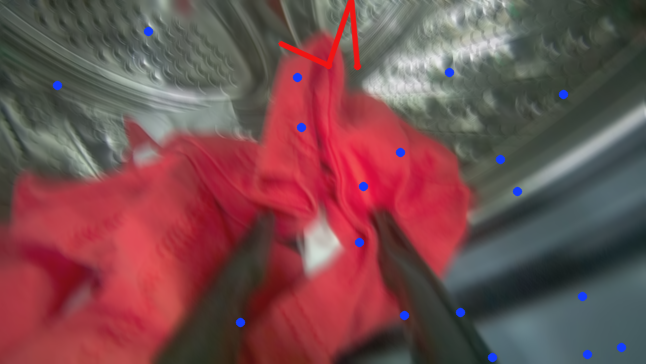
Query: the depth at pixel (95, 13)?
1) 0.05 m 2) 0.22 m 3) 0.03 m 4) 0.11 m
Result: 2) 0.22 m
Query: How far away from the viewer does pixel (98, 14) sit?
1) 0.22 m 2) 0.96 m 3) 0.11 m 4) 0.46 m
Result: 1) 0.22 m
